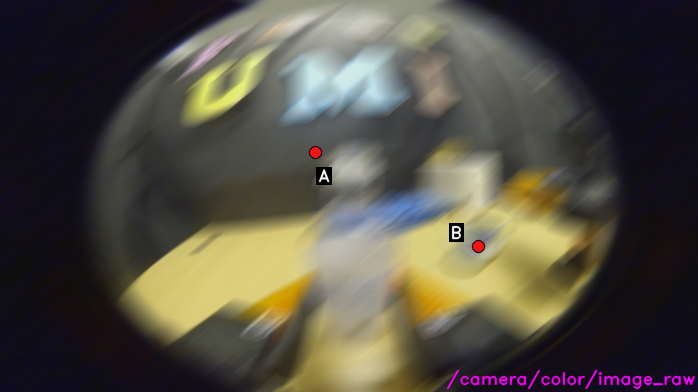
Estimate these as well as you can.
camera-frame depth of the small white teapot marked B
20.5 centimeters
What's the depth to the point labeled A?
51.0 centimeters
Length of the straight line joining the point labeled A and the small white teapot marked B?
49.8 centimeters
